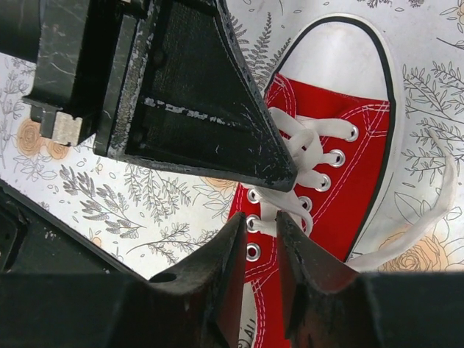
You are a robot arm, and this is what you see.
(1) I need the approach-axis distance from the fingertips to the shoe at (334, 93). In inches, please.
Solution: 2.7 inches or so.
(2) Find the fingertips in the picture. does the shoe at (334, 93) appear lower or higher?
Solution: The shoe at (334, 93) is higher in the picture.
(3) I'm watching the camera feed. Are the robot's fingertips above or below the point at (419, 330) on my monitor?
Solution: In the image, the robot's fingertips are above the point at (419, 330).
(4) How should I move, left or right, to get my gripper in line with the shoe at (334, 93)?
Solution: It's right for the shoe at (334, 93).
